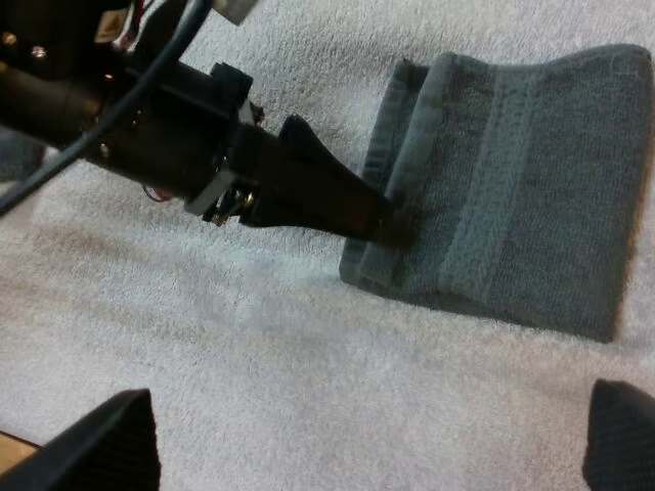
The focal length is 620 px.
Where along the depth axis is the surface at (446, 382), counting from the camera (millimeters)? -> Relative to the camera, the surface at (446, 382) sits at a depth of 339 millimeters.
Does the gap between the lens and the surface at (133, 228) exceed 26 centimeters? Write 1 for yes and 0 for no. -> 1
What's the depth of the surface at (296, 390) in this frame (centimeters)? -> From the lens, the surface at (296, 390) is about 37.7 centimeters away.
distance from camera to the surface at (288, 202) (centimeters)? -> Relative to the camera, the surface at (288, 202) sits at a depth of 28.8 centimeters.
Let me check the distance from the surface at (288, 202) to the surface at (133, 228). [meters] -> The distance of the surface at (288, 202) from the surface at (133, 228) is about 0.221 meters.
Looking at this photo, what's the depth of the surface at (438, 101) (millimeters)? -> The surface at (438, 101) appears at a camera distance of 372 millimeters.
